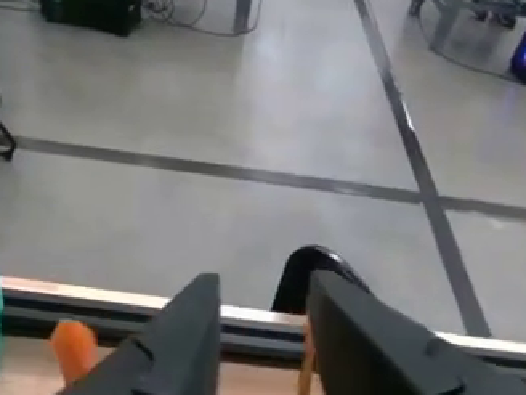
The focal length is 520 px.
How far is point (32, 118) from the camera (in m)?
1.952
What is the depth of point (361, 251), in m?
1.647
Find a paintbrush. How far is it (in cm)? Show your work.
Pixel: (72, 339)
Edge pixels: (56, 356), (95, 341)
Size in the image = sqrt((95 - 56)**2 + (356 - 341)**2) = 42 px
Real size ~ 1.1 cm
Distance = focal length * real size / size in the image = 520 * 1.1 / 42 = 13.6 cm
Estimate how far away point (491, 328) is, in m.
1.471
